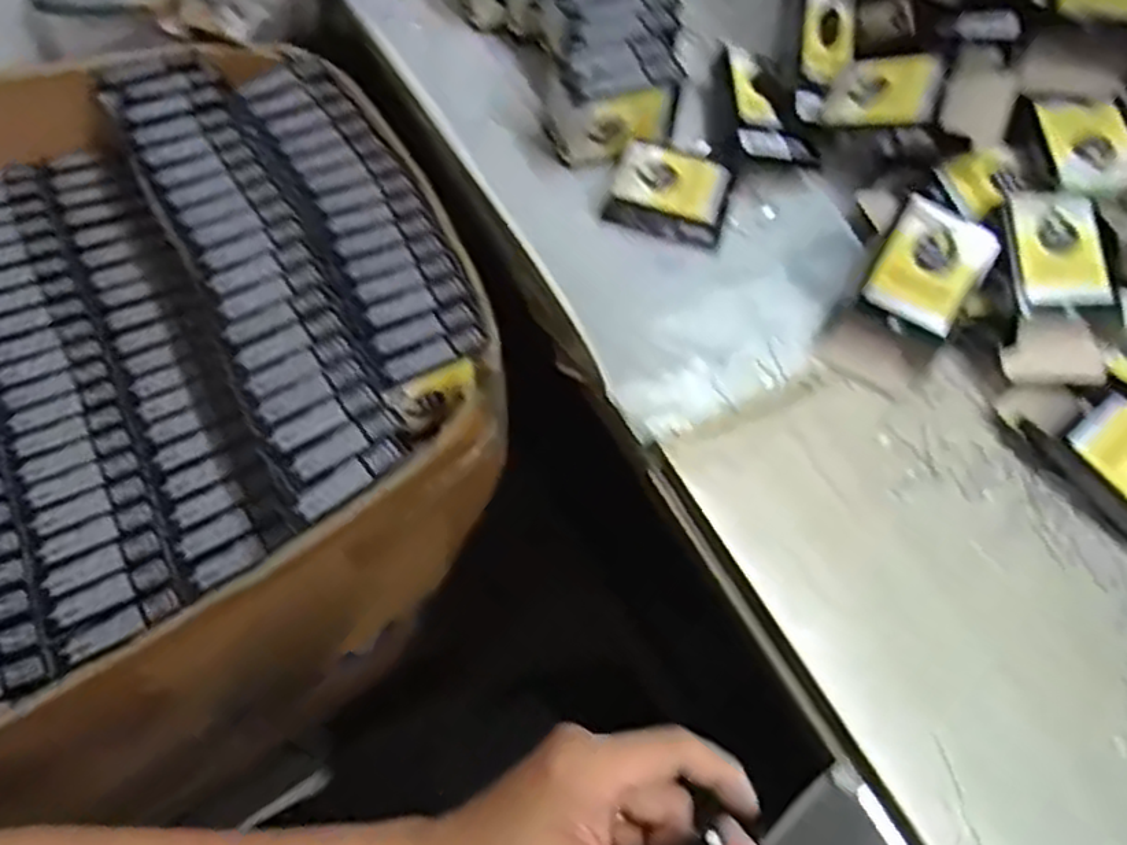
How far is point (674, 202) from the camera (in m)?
0.521
